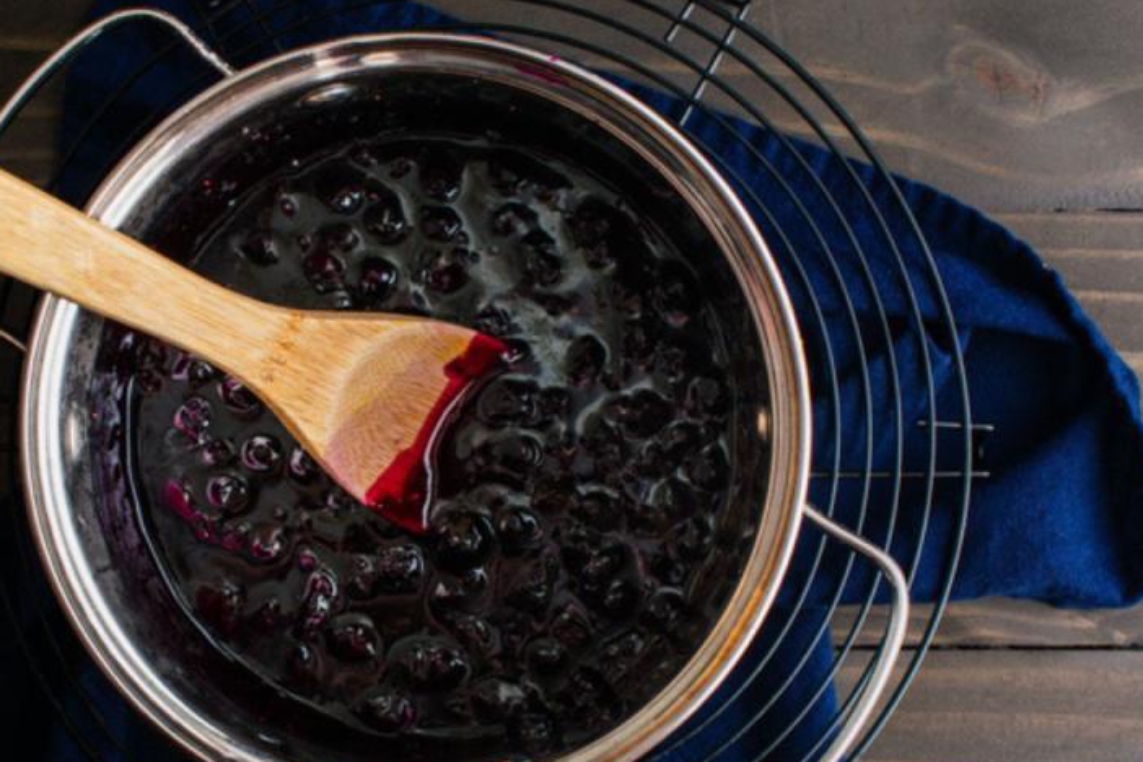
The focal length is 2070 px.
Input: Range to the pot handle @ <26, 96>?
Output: approximately 522 mm
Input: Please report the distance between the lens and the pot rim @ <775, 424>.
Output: approximately 532 mm
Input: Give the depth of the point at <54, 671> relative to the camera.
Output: approximately 618 mm
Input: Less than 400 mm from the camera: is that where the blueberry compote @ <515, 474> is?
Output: no
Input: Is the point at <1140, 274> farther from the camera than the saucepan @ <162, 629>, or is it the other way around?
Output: the point at <1140, 274>
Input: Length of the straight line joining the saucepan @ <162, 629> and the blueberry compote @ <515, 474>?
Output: approximately 105 mm
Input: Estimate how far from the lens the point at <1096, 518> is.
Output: approximately 625 mm
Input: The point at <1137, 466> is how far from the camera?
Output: approximately 618 mm
